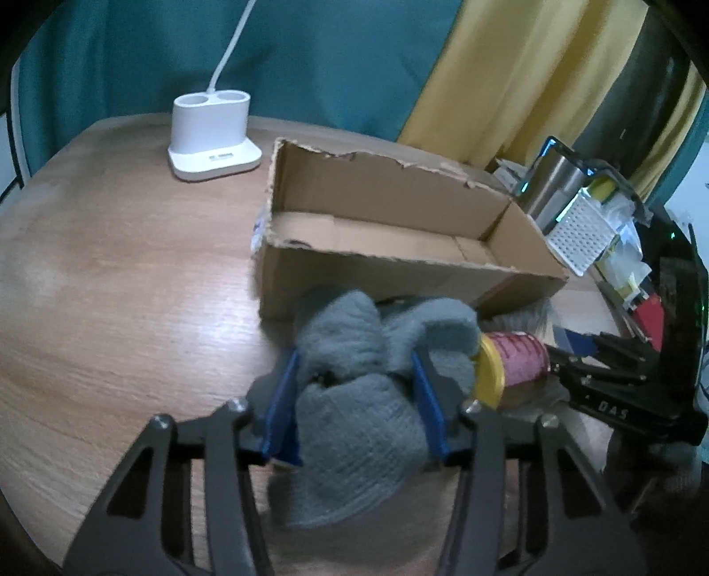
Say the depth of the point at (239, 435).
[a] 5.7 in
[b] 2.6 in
b

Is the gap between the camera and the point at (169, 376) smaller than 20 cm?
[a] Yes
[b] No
a

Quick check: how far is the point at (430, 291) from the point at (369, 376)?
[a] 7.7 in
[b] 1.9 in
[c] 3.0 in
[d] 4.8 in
c

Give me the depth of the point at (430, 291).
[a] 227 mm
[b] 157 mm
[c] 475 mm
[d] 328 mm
b

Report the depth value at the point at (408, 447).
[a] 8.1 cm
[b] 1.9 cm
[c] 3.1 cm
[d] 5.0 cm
a

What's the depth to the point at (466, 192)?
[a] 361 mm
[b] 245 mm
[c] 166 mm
b

